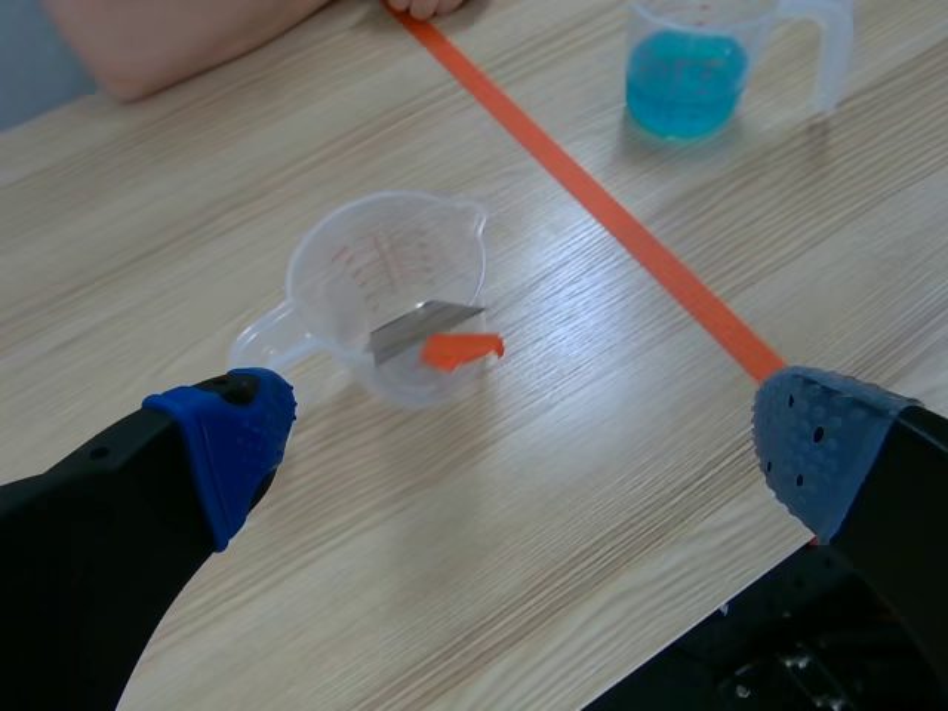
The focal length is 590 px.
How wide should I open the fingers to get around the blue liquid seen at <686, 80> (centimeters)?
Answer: Roughly 7.3 cm.
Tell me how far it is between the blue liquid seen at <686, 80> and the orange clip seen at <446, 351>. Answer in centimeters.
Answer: 22.0 cm or so.
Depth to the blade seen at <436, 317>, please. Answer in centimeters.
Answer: Approximately 34.8 cm.
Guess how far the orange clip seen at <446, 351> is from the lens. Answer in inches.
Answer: The depth is 13.0 in.
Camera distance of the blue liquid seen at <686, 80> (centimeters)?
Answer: It's roughly 35.0 cm from the lens.
